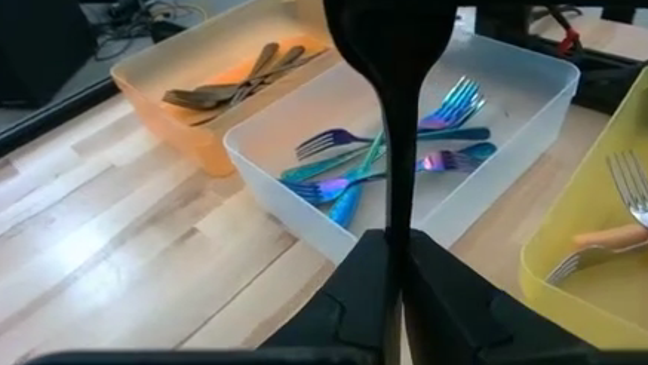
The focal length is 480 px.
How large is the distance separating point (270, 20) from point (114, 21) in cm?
279.0

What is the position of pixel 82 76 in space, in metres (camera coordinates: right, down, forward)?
(-1.280, -0.565, 2.599)

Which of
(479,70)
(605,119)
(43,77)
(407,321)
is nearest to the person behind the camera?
(407,321)

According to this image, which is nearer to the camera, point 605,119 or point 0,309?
point 0,309

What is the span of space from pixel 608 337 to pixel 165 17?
10.346 ft

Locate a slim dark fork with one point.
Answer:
(390,147)

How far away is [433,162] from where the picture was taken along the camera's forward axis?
41.0 centimetres

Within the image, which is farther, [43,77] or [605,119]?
[43,77]

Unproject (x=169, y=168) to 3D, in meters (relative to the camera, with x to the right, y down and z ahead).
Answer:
(-0.152, -0.014, 0.484)

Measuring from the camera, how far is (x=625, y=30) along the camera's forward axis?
0.515 m

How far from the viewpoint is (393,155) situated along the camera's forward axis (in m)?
0.090

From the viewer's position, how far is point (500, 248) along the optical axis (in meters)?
0.349

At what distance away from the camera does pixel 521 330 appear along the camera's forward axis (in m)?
0.062

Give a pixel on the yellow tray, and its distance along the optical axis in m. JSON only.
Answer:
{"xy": [644, 117], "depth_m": 0.385}

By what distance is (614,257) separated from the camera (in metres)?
0.319

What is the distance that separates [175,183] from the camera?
467mm

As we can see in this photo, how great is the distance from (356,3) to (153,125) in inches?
18.94

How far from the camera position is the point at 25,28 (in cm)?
230.3

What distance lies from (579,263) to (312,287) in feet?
0.614
